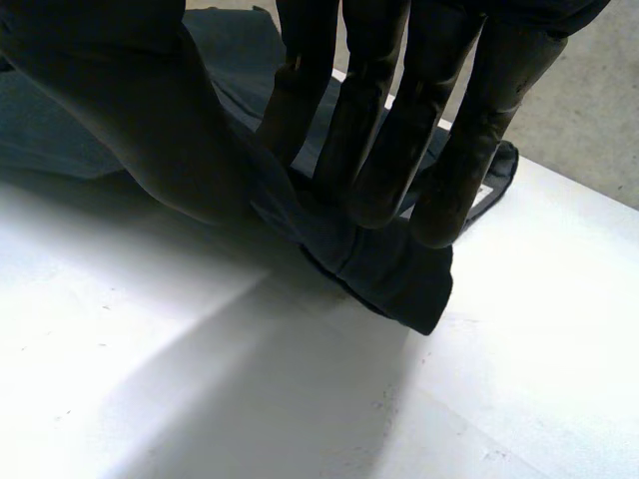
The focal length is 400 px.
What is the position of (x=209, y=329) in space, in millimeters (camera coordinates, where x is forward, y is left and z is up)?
(169, 46, -40)

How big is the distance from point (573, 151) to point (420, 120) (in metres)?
0.576

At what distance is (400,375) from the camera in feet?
0.592

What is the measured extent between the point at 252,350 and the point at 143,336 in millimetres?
44

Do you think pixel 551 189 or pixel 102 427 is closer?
pixel 102 427

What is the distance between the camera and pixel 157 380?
0.144 meters

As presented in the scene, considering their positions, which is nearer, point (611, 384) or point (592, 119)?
point (611, 384)

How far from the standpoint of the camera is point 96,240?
0.188m

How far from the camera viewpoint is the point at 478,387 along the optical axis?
0.620ft

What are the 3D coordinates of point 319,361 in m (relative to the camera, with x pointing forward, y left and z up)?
(0.173, -0.001, -0.055)

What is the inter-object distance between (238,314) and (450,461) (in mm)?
107

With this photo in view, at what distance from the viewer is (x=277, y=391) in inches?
6.11

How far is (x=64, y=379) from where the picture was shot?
134mm

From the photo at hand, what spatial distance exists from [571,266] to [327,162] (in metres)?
0.291

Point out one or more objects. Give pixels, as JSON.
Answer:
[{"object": "shorts", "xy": [389, 264]}]

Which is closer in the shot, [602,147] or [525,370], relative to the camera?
[525,370]

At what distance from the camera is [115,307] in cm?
16.3

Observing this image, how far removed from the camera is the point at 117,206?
21.2 cm
